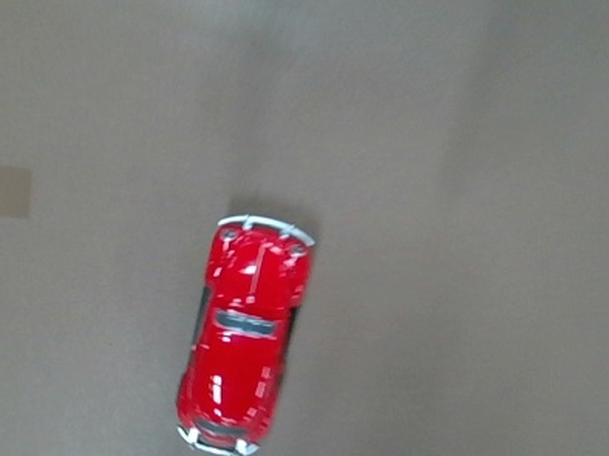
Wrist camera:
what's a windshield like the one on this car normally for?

It shields the people inside from wind and debris while letting them see out.

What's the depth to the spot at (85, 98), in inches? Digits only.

10.5

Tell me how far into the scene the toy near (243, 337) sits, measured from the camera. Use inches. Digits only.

10.0

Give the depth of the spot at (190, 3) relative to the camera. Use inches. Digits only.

10.4

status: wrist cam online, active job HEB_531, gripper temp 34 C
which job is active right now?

HEB_531

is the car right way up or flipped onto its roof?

It's right way up, with the roof facing the camera.

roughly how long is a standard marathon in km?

About 42.2 km

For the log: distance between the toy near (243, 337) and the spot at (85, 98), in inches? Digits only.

5.1

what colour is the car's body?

Red

